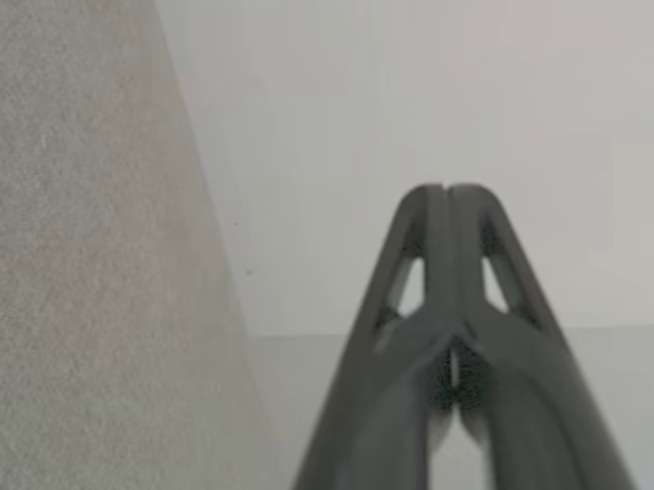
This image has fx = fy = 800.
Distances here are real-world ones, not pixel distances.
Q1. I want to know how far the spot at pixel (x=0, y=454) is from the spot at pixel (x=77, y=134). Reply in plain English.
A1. roughly 11.4cm

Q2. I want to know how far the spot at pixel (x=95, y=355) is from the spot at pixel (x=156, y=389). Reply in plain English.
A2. roughly 7.5cm

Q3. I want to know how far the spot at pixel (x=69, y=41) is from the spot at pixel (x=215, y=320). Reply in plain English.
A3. roughly 24.0cm

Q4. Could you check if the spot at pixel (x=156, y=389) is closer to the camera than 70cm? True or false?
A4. True

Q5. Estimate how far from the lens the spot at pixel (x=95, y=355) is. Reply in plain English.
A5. Maybe 34.5cm.

